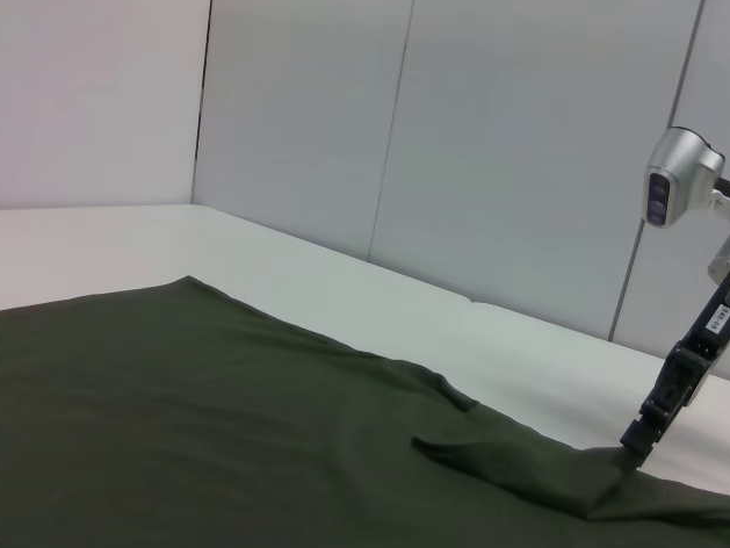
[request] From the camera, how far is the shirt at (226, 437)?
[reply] Approximately 0.509 m.
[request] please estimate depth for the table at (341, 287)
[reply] Approximately 0.942 m.
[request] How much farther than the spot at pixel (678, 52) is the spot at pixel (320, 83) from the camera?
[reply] Approximately 0.294 m.
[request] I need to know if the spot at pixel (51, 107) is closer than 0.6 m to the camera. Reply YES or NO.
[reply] NO.
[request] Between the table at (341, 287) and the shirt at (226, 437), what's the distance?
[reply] Approximately 0.450 m.
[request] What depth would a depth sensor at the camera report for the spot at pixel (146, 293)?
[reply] Approximately 0.782 m.
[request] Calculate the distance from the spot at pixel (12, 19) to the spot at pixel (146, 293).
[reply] Approximately 0.475 m.
